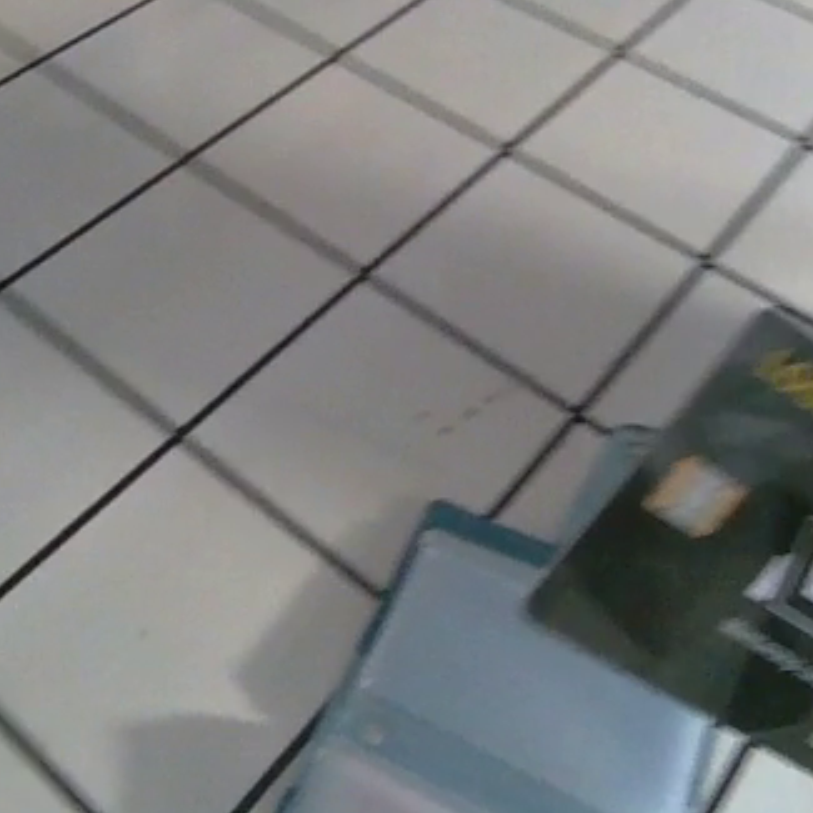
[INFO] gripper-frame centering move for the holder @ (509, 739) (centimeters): right by 3.5, then down by 15.2
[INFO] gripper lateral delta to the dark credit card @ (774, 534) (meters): right by 0.054
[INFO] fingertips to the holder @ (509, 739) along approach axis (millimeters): 128
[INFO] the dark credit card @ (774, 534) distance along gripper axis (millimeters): 42
